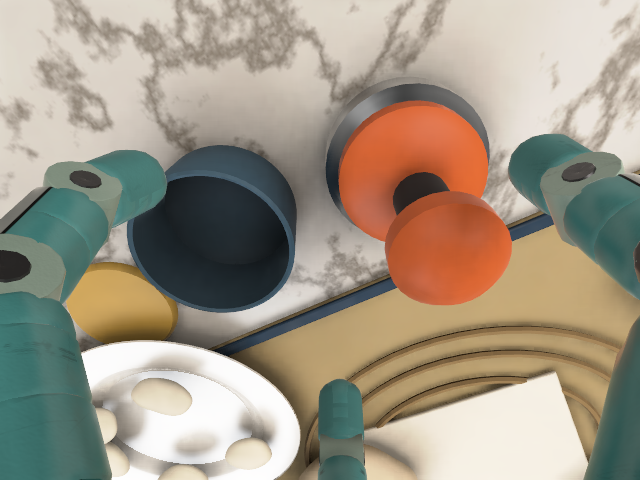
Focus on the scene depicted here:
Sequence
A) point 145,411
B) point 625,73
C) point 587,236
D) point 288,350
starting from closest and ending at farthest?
point 587,236 → point 625,73 → point 288,350 → point 145,411

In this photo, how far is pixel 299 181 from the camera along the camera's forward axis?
0.249 metres

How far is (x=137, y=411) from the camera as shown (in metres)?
0.353

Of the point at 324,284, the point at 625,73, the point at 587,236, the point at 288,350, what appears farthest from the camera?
the point at 288,350

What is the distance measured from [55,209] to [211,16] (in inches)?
6.41

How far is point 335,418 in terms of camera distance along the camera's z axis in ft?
0.508

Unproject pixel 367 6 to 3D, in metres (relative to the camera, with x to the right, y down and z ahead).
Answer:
(0.024, -0.117, 0.201)

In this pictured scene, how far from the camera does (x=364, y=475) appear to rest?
0.462ft

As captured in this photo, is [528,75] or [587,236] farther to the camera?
[528,75]

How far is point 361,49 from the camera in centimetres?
21.1

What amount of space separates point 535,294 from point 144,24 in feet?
0.979

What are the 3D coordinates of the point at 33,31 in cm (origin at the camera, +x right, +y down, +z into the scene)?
(-14.9, -10.9, 20.9)

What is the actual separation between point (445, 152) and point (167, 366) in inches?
10.07

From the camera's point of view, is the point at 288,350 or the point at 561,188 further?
the point at 288,350

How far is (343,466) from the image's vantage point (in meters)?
0.139

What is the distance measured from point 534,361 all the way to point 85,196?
1.115ft

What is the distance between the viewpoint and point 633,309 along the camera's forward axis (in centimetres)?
29.2

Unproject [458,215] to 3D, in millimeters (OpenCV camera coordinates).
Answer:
(46, -8, 132)

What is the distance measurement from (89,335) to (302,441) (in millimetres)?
212

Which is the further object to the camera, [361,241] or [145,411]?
[145,411]

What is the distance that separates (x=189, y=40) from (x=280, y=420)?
0.956 ft

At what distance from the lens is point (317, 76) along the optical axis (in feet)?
0.714

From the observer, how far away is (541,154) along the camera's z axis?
102mm
